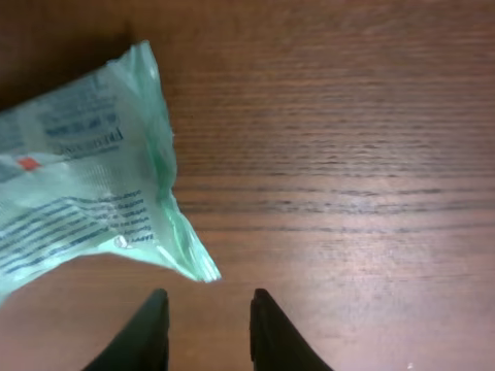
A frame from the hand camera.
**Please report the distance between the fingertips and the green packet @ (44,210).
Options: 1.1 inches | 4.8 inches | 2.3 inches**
2.3 inches

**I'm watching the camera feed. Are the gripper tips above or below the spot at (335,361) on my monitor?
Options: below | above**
above

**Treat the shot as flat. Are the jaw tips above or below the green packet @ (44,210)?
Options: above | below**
below

